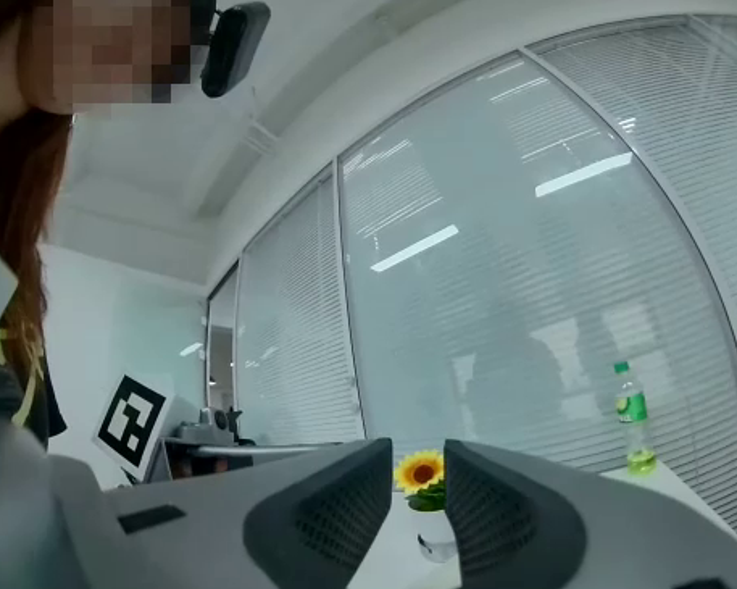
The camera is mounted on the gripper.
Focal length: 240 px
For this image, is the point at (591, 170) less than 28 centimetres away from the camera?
no
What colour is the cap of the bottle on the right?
The bottle's cap is green.
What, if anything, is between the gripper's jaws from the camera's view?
A yellow sunflower in a white pot appears between the jaws, though it is unclear whether they are touching it.
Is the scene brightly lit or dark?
Fairly bright, indoor lighting.
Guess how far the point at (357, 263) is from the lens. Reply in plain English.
Estimated at 98.2 centimetres.
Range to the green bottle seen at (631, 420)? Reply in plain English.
It's roughly 24.9 centimetres from the lens.
